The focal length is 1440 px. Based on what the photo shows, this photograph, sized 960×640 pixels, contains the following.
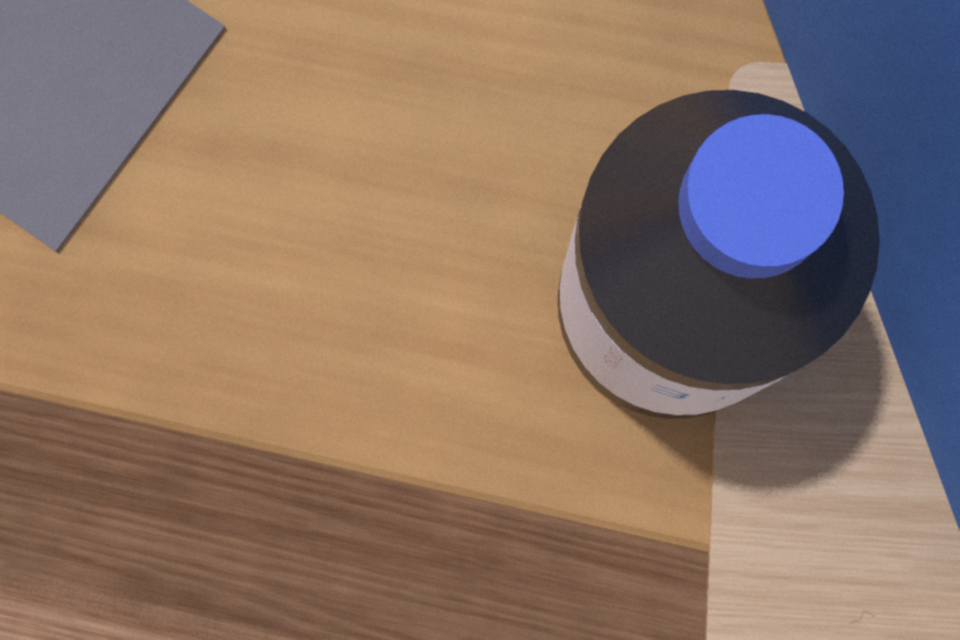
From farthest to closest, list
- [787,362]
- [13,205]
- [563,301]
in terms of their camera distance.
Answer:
[13,205], [563,301], [787,362]

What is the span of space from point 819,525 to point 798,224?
151mm

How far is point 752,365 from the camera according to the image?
12.16 inches

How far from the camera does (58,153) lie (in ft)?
1.373

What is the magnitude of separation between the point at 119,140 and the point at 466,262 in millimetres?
107

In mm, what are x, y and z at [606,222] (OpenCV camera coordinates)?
(27, -21, 311)

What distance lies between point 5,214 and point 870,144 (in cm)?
24.3

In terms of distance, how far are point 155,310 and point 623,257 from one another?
0.540 feet

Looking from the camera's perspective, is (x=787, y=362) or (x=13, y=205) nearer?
(x=787, y=362)

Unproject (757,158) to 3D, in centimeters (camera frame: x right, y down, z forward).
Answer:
(5.4, -3.1, 27.8)

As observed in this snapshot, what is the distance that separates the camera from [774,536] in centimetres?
40.2

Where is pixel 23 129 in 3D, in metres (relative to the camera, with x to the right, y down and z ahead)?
(-0.133, -0.056, 0.419)

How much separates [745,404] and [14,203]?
0.218m

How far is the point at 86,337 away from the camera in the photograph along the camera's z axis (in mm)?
413

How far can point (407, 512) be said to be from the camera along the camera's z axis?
128.5cm

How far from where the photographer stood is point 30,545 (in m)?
1.282

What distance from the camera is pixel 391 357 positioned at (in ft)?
1.352

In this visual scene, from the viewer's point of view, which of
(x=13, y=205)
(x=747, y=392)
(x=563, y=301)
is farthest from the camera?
(x=13, y=205)

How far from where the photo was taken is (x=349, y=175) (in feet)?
1.378

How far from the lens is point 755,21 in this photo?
427mm

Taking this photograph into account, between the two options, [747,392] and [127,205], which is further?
[127,205]

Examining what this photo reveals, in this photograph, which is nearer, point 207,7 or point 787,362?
point 787,362

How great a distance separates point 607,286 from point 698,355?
0.025m
